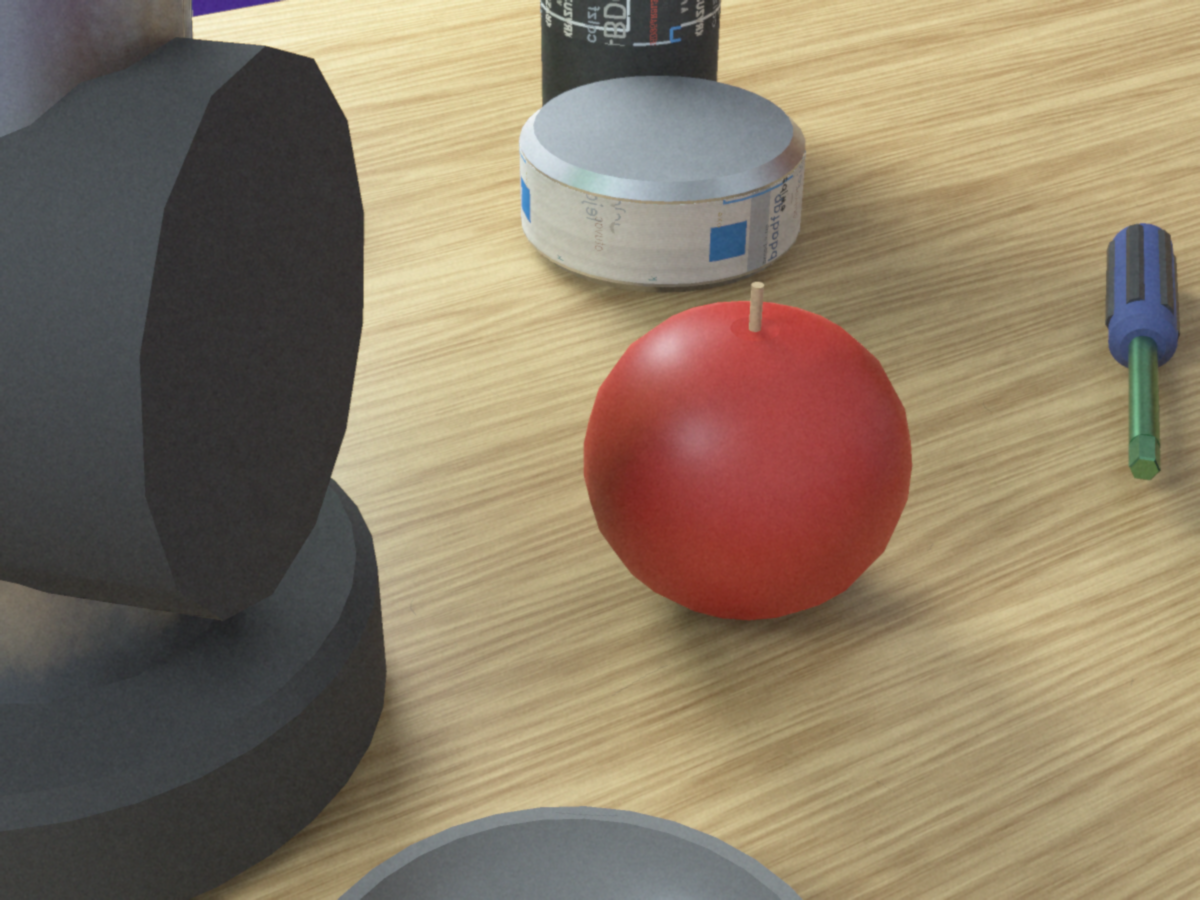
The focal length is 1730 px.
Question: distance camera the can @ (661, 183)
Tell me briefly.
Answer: The can @ (661, 183) sits about 0.479 m away.

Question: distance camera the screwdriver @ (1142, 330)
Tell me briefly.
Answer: The screwdriver @ (1142, 330) sits about 0.454 m away.

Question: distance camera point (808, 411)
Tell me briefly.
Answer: Point (808, 411) sits about 0.340 m away.

